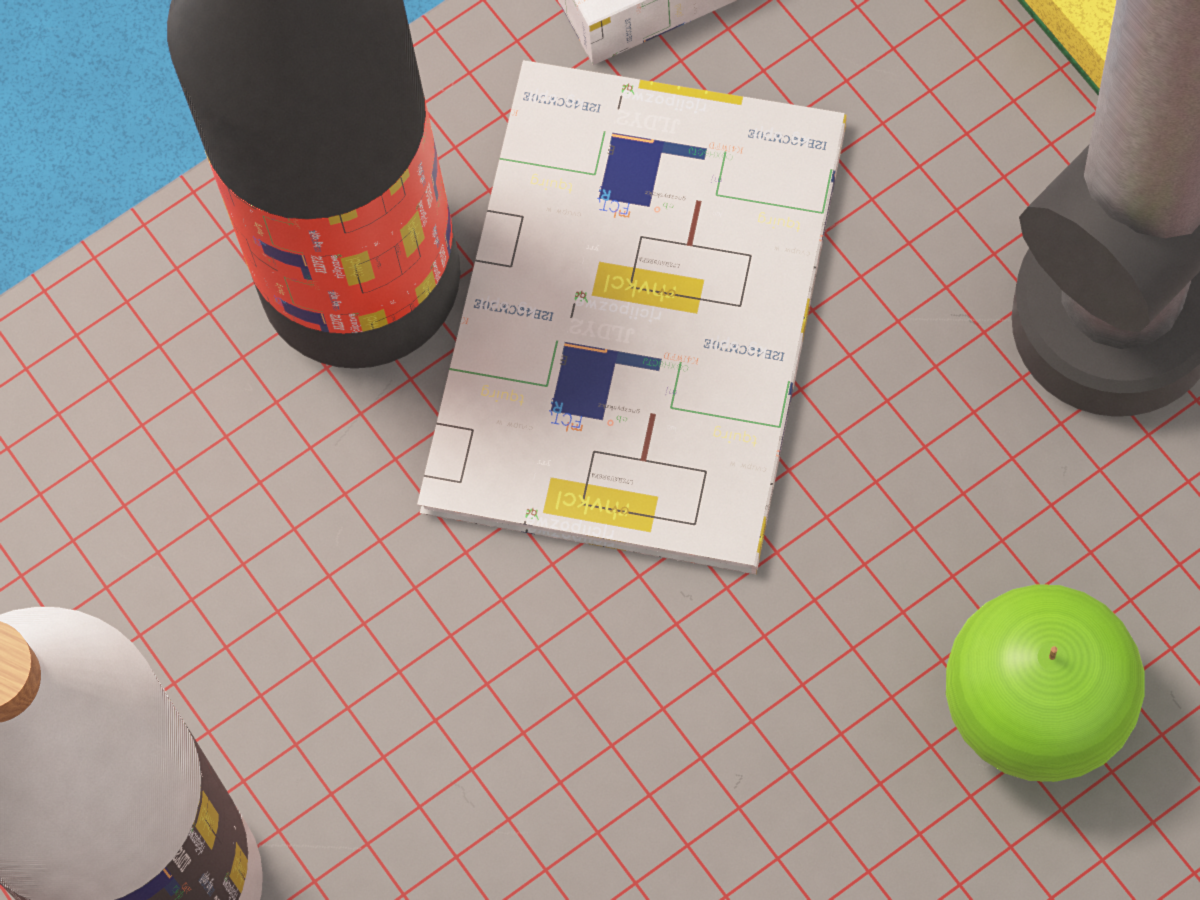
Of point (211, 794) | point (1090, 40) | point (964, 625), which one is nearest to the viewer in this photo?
point (211, 794)

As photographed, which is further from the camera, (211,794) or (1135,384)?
(1135,384)

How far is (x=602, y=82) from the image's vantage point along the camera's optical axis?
1433 mm

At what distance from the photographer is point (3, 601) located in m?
1.376

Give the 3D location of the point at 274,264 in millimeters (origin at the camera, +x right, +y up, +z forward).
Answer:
(-131, 74, 1314)

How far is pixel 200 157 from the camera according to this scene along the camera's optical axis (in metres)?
2.162

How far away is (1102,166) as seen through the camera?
1.222 metres

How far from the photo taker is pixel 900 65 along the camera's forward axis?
4.732 ft

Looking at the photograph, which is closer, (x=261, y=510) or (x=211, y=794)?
(x=211, y=794)

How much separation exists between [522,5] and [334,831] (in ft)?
1.256

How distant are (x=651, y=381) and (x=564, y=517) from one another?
0.070 metres

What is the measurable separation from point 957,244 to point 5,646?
0.527 meters

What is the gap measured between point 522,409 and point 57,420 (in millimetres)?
201

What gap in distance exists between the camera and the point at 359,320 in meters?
1.356

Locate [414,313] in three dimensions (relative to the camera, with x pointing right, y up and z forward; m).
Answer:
(-0.078, 0.057, 1.374)

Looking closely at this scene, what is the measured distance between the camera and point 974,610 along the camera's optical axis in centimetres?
135.4

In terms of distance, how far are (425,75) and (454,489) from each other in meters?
0.200

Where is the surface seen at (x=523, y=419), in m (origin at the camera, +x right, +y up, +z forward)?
(-0.032, 0.013, 1.380)

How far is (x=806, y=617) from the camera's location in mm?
1357

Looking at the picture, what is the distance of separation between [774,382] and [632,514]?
8.3cm

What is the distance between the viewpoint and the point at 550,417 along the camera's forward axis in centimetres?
138.0

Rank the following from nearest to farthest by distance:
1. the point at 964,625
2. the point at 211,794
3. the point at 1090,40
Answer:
1. the point at 211,794
2. the point at 964,625
3. the point at 1090,40

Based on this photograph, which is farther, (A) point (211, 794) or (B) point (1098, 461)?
(B) point (1098, 461)
